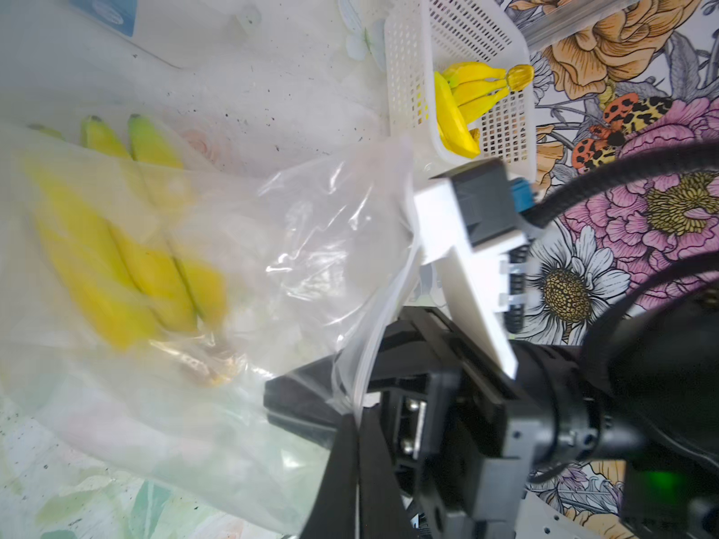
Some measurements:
Could you estimate how far the spot at pixel (612, 142) is from the camera? I need it in mm.
559
Give the depth of the spot at pixel (694, 227) relative to the camera. I need it in mm.
487
The spot at pixel (353, 130) farther than the spot at pixel (43, 421) by? I need it in mm.
198
